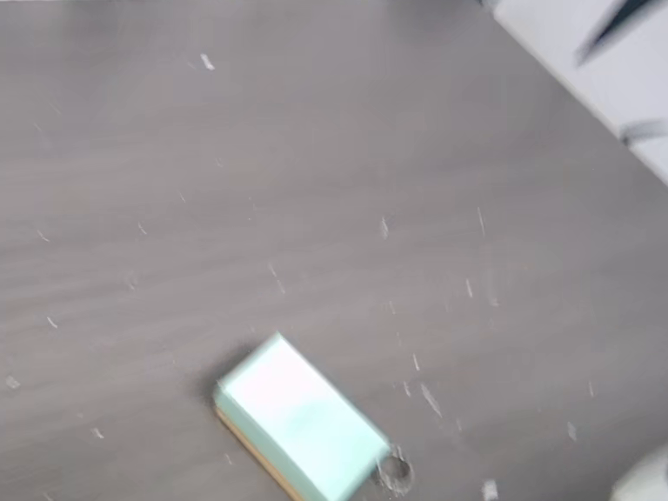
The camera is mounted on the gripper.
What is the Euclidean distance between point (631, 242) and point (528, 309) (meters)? Around 0.158 m.
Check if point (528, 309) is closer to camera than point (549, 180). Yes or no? Yes
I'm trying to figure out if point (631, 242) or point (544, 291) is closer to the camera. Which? Closer: point (544, 291)
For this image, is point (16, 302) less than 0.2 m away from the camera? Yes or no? No
